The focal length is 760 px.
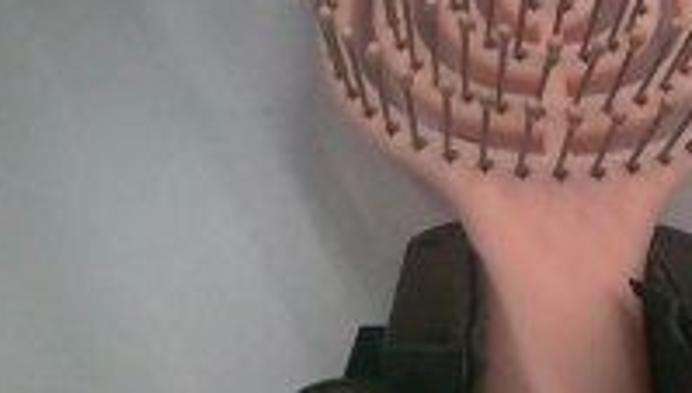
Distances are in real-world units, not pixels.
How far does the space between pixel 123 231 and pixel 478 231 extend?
64 millimetres

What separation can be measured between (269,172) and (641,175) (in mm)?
64

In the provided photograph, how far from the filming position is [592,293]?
8.7 cm

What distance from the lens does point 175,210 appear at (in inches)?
5.16

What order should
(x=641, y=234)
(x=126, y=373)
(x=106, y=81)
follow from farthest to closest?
(x=106, y=81)
(x=126, y=373)
(x=641, y=234)

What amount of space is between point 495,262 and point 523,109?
0.02 metres

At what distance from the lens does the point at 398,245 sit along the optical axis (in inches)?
4.87

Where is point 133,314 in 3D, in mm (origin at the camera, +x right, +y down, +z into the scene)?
(-32, 18, 124)

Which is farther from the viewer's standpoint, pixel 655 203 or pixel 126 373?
pixel 126 373

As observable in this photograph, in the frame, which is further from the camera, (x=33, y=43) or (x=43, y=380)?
(x=33, y=43)

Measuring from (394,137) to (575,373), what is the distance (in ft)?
0.12

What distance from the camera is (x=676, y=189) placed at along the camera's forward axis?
9.3 centimetres

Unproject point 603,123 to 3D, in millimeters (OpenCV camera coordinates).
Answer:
(33, -10, 94)

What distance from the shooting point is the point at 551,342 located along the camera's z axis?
8.5cm

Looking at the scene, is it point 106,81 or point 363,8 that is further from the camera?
point 106,81

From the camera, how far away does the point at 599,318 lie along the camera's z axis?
3.38 inches

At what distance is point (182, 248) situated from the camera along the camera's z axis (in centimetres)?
12.8

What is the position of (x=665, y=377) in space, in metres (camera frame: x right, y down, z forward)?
(0.035, 0.020, 0.078)

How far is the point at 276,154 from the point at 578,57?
5.7 cm

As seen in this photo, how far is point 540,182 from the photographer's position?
0.305 ft

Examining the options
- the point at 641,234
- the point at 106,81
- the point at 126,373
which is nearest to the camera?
the point at 641,234

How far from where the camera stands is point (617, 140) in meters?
0.09
